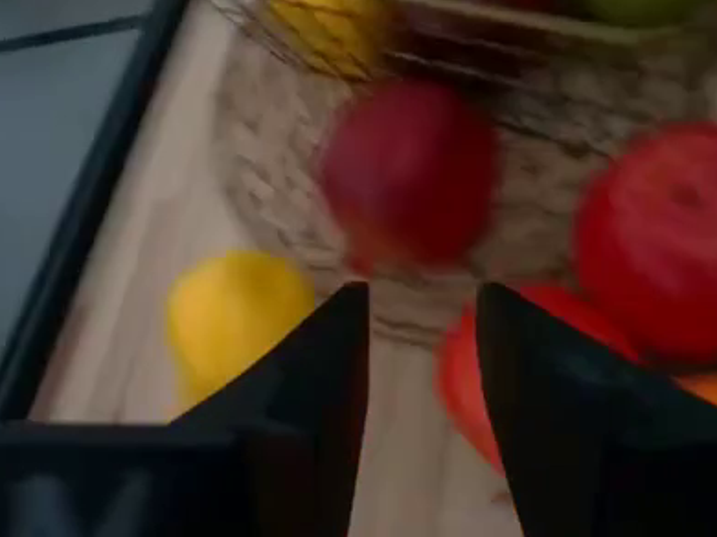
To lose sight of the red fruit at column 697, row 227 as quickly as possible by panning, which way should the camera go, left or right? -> left
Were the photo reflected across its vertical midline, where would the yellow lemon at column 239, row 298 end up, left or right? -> right
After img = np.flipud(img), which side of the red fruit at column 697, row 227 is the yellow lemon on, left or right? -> left
